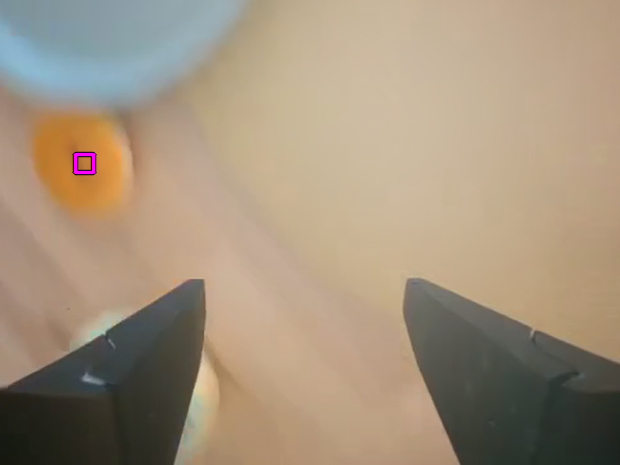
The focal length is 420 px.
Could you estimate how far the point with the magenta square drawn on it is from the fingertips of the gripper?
Roughly 129 millimetres
